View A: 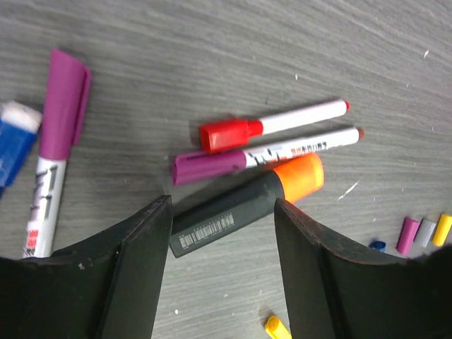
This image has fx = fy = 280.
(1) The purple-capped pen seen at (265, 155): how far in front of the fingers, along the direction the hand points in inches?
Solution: 1.1in
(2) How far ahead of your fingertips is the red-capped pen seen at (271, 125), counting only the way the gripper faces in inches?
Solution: 1.5in
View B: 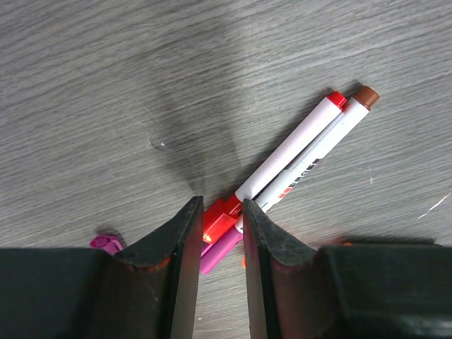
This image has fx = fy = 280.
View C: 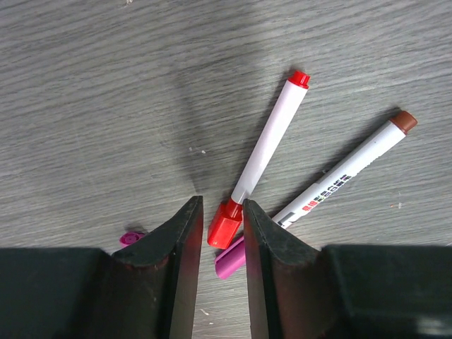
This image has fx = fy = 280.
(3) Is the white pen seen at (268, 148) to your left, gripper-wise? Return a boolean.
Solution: False
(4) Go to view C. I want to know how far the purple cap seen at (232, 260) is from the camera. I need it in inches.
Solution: 6.8in
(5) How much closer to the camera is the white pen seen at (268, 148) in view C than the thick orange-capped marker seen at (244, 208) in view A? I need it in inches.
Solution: 0.9in
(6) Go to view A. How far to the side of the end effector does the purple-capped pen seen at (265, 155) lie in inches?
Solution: Right: 1.0in
